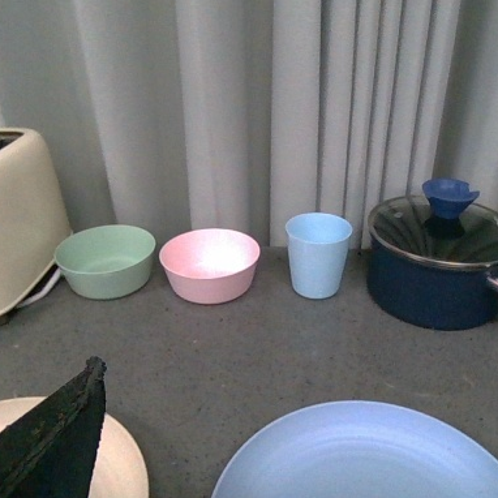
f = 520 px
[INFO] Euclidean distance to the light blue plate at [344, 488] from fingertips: 320 millimeters.
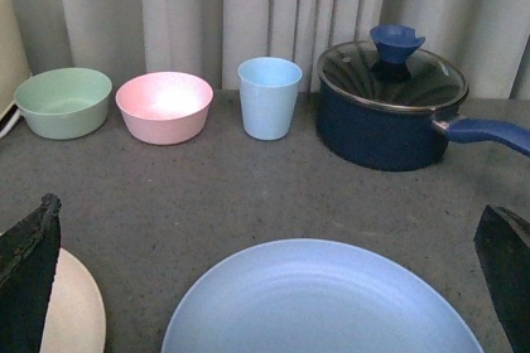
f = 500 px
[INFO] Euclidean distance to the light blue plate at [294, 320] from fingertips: 323 millimeters.
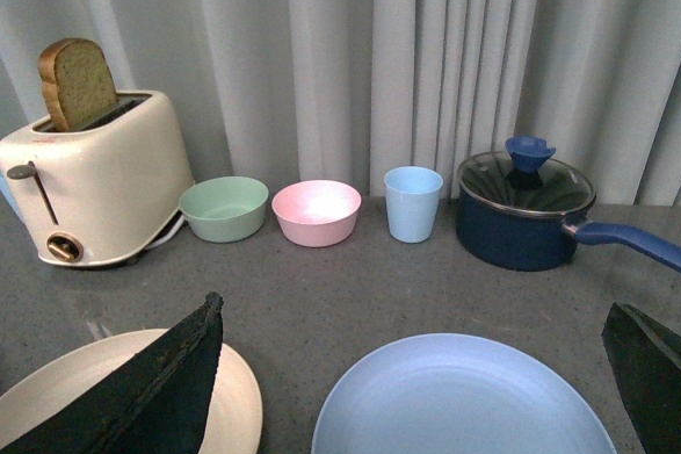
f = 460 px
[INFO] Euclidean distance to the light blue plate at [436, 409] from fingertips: 323 millimeters.
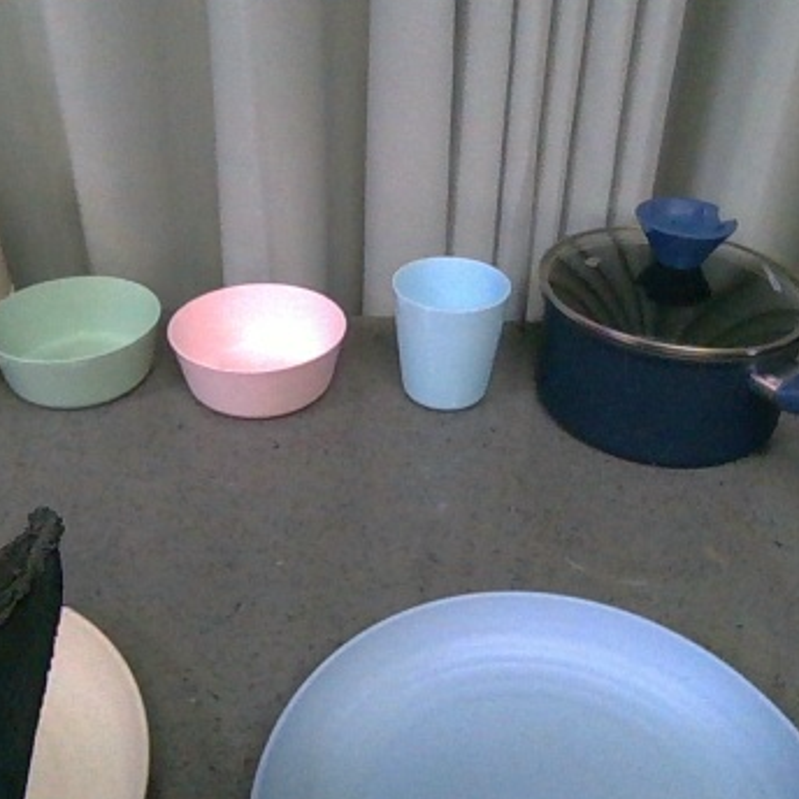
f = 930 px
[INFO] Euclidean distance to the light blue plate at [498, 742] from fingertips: 323 millimeters.
